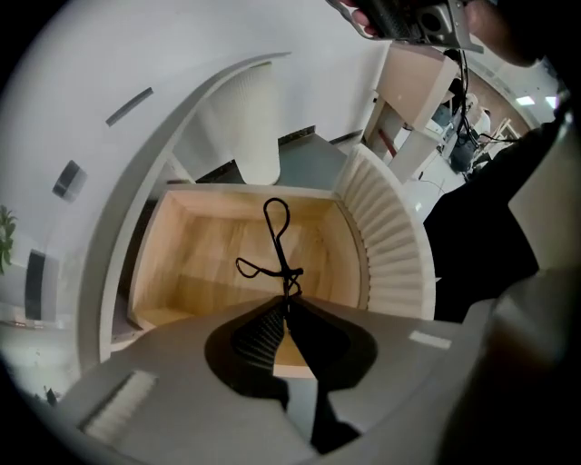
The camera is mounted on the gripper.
Which is at less depth: point (231, 129) or point (241, 162)?
point (231, 129)

depth of point (268, 134)
~617 mm

From the camera, how far is point (309, 130)?
~1166 mm

What distance is point (333, 122) from the camera at?
~1224 mm

